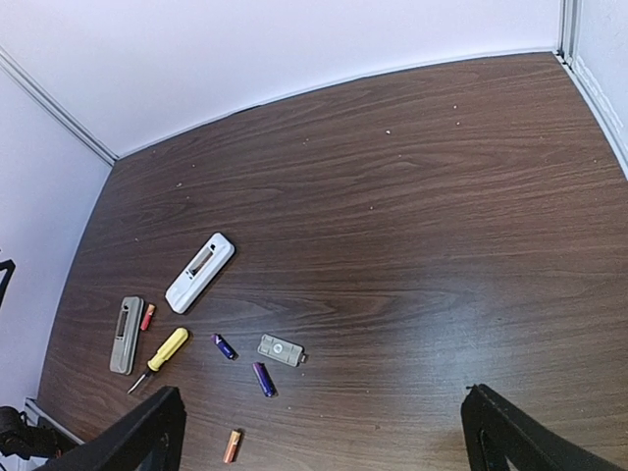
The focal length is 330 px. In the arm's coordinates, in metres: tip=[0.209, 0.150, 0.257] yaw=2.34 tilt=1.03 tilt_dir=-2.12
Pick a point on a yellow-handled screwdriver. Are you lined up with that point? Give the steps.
Yellow-handled screwdriver: pixel (180, 336)
Where the gripper would land if lowered straight down: (421, 413)
Offset right in the image ~ -0.309 m
Offset up in the image ~ 0.105 m
Image right, in the arm's axes = (cos(yaw), sin(yaw)) = (cos(2.34), sin(2.34)) = (-0.696, 0.718)
Image up, in the arm's axes = (-sin(yaw), cos(yaw)) = (-0.718, -0.696)
Move = offset right * image right + offset up * image up = -0.309 * (-0.696, 0.718) + 0.105 * (-0.718, -0.696) = (0.140, -0.295) m
New position = tip + move = (0.209, 0.150) + (0.140, -0.295) = (0.349, -0.145) m
Distance to move = sqrt(0.140**2 + (-0.295)**2) = 0.327 m
Lined up (within 0.02 m)? 0.327 >= 0.02, so no
